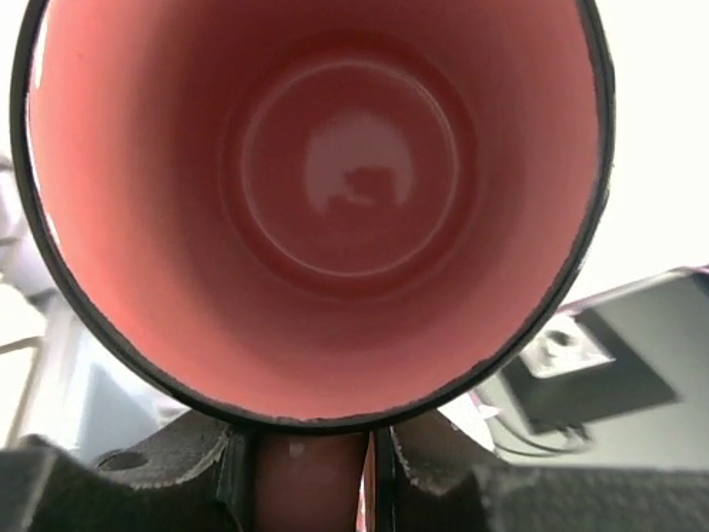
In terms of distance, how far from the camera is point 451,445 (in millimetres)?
85

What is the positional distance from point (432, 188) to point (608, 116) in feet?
0.19

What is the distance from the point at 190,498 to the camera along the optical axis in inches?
2.52

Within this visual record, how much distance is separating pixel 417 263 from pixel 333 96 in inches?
1.77

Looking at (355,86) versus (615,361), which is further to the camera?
(615,361)

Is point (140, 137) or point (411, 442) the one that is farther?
point (140, 137)

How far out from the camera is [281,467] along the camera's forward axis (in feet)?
0.33

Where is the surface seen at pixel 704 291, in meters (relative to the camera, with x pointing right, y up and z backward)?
(2.361, -0.173, -3.738)

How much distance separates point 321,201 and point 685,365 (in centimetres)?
393.8

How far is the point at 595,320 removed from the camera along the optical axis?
97.9 centimetres

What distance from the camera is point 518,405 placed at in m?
0.85

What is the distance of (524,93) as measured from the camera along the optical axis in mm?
96

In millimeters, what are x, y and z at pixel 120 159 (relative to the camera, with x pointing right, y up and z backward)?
(-43, 20, -103)

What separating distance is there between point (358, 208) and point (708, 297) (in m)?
4.27

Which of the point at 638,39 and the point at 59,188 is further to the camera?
the point at 638,39

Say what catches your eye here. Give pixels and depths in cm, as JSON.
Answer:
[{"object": "cup", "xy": [313, 167], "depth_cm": 13.9}]

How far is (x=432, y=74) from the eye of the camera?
0.400 feet

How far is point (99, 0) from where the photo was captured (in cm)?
8.7
